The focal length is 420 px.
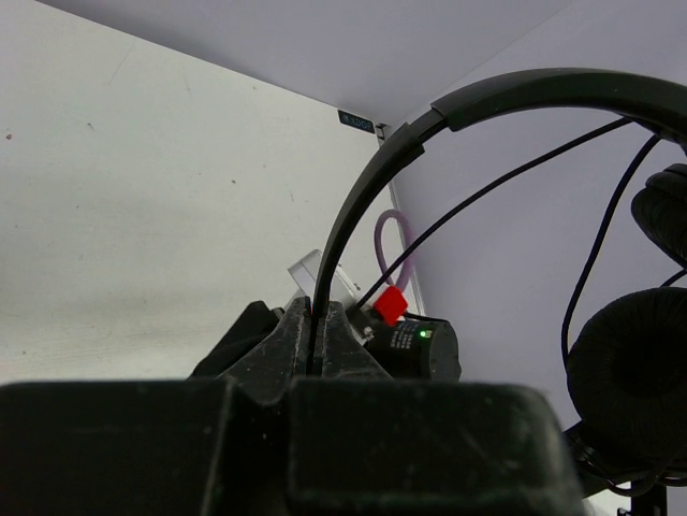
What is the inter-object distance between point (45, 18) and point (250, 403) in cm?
70.8

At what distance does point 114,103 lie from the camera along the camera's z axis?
0.57 meters

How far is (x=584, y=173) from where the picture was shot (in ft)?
2.34

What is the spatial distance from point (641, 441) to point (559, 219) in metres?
0.68

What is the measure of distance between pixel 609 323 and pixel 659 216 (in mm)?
51

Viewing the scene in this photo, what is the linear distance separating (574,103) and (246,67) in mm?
742

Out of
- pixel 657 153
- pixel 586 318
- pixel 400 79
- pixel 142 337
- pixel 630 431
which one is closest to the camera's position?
pixel 630 431

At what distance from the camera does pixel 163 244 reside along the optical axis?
562 millimetres

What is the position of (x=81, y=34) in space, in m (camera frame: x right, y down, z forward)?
(-0.348, -0.310, 0.570)

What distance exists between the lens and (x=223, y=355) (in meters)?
0.28

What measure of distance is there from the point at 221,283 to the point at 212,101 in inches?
12.04

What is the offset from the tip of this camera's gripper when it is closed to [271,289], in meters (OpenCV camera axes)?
(-0.094, 0.026, 0.504)

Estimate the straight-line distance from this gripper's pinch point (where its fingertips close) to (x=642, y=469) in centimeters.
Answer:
13.2

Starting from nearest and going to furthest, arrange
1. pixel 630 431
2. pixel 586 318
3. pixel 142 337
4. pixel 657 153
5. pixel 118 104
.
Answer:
pixel 630 431, pixel 142 337, pixel 118 104, pixel 657 153, pixel 586 318

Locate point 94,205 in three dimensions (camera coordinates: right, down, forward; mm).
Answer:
(-298, -70, 518)

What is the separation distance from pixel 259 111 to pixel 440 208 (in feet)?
1.42

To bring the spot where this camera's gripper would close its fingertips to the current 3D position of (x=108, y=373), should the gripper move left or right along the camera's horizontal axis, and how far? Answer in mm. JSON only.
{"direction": "left", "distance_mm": 252}

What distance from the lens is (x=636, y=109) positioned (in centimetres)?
10.3

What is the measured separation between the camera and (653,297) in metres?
0.15

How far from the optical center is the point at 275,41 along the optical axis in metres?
0.70

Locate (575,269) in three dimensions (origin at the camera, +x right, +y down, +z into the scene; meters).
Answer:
(0.415, 0.012, 0.722)

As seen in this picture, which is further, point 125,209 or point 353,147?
point 353,147

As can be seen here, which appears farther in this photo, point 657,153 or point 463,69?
point 463,69

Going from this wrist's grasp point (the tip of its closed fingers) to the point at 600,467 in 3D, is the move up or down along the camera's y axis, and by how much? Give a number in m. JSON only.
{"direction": "down", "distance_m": 0.061}

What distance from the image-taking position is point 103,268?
504 mm

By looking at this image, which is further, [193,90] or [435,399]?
[193,90]

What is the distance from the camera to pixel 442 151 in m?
0.92
